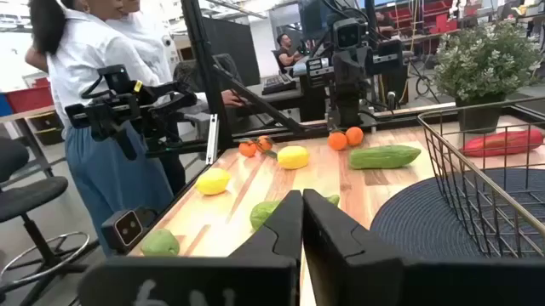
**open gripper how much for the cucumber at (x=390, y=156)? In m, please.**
~0.037 m

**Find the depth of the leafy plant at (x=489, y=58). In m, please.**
~0.493 m

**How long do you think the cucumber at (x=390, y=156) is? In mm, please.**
~112 mm

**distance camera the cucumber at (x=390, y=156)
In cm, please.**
~47.1 cm

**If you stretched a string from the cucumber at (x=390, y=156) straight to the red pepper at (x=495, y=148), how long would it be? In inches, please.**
~7.1 in

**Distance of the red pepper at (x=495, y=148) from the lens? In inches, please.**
~18.4 in

